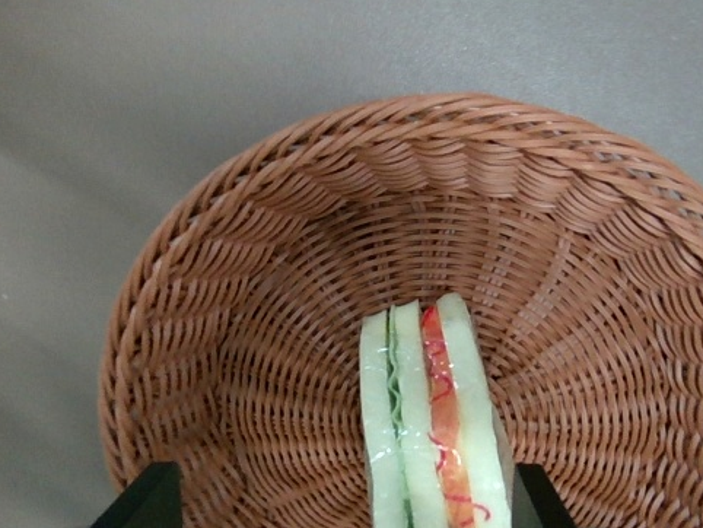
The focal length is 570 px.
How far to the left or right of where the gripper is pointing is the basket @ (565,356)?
Right: 0.091 m.
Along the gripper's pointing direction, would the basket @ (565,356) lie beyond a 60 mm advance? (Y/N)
Y.
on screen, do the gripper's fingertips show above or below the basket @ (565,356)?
Below.
